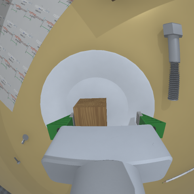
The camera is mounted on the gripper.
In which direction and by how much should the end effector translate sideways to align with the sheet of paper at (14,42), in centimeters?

Left 18.0 cm.

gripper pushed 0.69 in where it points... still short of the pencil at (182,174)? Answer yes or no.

No.

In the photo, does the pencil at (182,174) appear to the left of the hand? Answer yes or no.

No.

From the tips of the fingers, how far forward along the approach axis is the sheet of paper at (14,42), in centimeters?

Approximately 3.2 cm.

